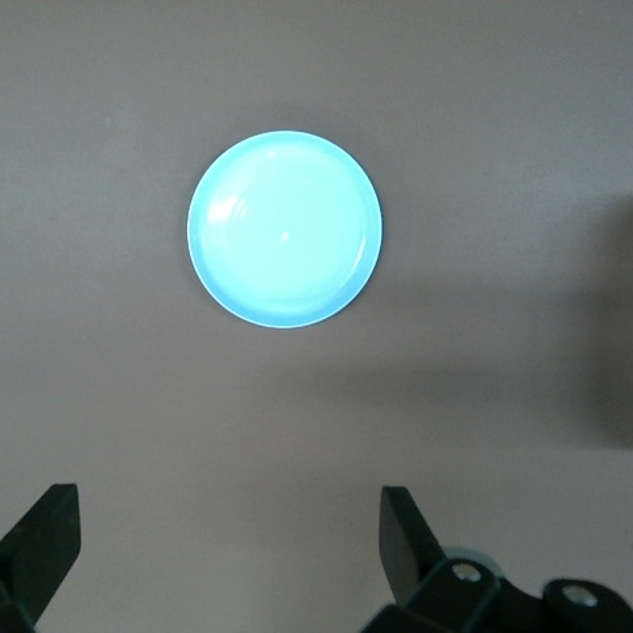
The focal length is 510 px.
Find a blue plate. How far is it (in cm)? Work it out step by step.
Location: (285, 231)
Edges: (215, 298), (354, 159)
Size in pixels = √((354 - 215)² + (298 - 159)²) = 197 px
Actual size ≈ 18.7 cm
Distance from the camera = focal length · actual size / size in pixels = 510 · 18.7 / 197 = 48.4 cm
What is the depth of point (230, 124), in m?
0.493
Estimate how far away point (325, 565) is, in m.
0.561
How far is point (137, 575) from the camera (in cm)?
57.5
